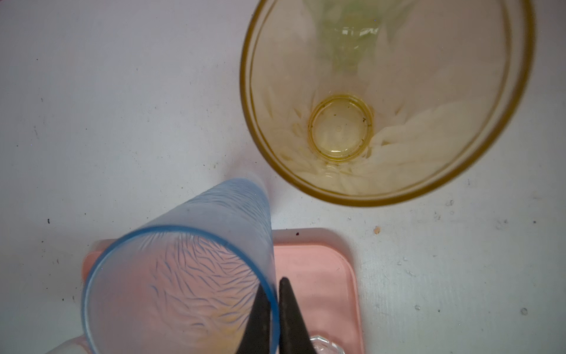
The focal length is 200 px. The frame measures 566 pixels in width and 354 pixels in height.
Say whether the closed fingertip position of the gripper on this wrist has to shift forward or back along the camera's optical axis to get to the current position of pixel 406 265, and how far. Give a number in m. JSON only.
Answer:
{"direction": "forward", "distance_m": 0.096}

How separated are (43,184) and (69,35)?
0.734 ft

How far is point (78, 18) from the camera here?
0.927ft

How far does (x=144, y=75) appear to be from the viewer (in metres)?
0.258

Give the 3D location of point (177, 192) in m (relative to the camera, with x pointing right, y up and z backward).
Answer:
(-0.125, -0.019, -0.257)

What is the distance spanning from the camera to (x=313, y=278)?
0.213 metres

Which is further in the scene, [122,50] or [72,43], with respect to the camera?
[72,43]

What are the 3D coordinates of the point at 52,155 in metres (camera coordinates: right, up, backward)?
(-0.353, 0.031, -0.317)

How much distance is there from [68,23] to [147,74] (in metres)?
0.162

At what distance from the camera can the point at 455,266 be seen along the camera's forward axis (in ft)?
0.591

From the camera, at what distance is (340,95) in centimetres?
19.3

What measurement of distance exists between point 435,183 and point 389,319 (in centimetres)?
20.2

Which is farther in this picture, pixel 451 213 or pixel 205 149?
pixel 205 149

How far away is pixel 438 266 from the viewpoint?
0.184 m

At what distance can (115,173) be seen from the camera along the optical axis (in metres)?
0.284

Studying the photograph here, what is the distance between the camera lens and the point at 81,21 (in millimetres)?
281

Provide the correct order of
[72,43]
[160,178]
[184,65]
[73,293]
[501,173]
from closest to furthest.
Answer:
[501,173] → [184,65] → [160,178] → [72,43] → [73,293]

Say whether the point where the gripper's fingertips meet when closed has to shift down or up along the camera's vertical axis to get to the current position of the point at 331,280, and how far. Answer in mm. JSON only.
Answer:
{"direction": "down", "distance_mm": 51}

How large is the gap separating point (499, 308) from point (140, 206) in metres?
0.402

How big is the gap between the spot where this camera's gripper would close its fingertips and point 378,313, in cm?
17.0

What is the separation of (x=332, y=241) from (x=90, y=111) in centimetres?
37.0

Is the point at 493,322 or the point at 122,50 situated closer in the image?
the point at 493,322

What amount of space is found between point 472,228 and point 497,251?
0.084 ft

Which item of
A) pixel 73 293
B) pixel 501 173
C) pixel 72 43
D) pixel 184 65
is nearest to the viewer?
pixel 501 173

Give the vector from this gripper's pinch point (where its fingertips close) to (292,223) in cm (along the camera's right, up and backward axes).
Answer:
(2.1, 0.3, -12.3)

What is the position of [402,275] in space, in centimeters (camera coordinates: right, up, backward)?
(12.6, -8.9, -19.2)

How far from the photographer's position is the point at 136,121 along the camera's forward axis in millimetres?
267
